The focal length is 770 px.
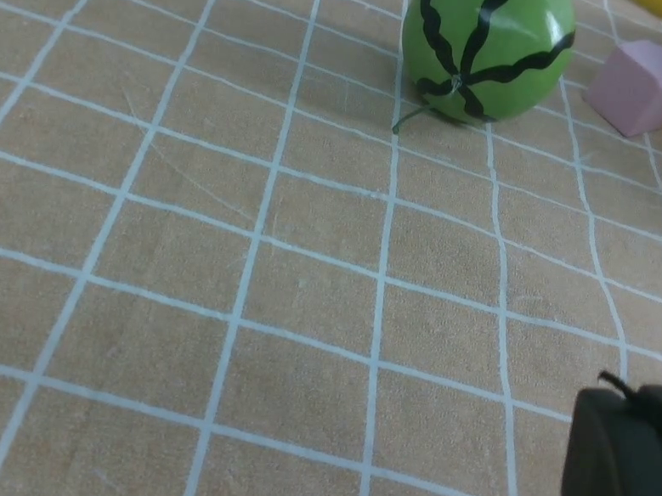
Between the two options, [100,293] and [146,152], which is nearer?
[100,293]

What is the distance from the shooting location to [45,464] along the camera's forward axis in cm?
19.1

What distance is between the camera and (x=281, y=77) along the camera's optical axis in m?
0.34

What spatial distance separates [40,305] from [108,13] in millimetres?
159

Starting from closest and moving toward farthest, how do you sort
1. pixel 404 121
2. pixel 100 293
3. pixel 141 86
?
pixel 100 293 → pixel 141 86 → pixel 404 121

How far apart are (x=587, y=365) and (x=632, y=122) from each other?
0.593ft

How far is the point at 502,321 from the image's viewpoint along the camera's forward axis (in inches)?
11.15

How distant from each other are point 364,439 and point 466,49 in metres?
0.18

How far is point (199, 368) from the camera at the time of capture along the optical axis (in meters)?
0.23

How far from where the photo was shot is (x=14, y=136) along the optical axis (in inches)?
10.30

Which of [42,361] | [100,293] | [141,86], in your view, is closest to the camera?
[42,361]

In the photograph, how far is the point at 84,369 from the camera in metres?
0.21

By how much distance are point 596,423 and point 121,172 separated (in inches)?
7.98

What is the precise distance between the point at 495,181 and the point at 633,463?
0.26 meters

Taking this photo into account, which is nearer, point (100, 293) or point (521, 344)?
point (100, 293)

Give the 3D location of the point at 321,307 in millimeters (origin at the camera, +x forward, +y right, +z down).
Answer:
(257, -3, 20)

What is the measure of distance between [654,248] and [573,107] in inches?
4.08

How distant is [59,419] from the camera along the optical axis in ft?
0.66

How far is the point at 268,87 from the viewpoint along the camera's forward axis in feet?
1.09

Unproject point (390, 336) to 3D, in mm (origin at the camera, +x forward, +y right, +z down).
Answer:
(259, 20, 30)

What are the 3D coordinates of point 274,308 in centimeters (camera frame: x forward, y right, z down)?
(25.0, -1.9, 2.0)

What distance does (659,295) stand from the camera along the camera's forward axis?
329mm
